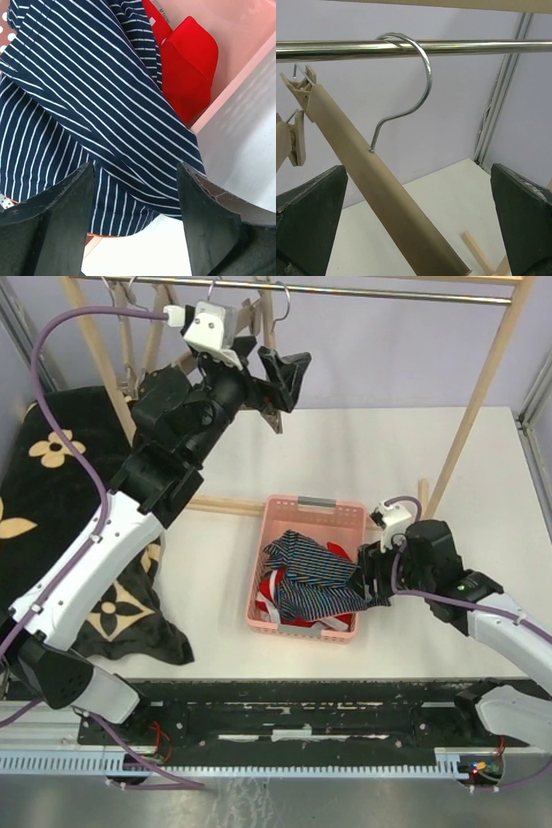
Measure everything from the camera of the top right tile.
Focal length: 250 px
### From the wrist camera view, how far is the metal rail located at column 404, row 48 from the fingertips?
About 70 mm

